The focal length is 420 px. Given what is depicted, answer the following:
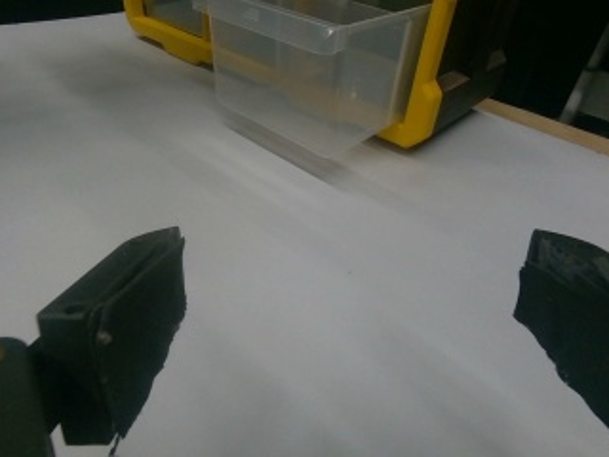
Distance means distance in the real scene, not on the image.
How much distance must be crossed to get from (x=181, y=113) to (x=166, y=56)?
147mm

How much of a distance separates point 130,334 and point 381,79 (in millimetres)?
233

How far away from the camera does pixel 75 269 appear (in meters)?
0.204

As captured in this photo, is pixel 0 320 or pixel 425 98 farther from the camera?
pixel 425 98

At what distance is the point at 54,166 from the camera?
0.272 meters

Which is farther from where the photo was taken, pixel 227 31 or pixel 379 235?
pixel 227 31

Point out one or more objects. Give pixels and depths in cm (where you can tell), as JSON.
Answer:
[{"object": "wooden strip", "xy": [592, 143]}, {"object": "drawer", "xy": [307, 86], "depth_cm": 24.4}]

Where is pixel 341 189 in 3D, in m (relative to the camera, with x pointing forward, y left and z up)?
(0.277, -0.025, 0.026)

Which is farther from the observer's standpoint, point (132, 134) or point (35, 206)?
point (132, 134)

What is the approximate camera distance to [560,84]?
139.3cm

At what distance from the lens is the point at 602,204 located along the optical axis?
285mm

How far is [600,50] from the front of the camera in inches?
50.81

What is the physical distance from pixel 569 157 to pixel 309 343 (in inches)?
11.51

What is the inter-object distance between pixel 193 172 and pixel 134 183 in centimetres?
3.8

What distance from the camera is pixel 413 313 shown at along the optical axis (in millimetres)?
198

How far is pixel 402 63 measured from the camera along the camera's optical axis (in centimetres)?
26.7

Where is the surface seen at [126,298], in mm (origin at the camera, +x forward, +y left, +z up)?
(70, 30, -12)

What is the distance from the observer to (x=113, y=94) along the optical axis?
0.367m
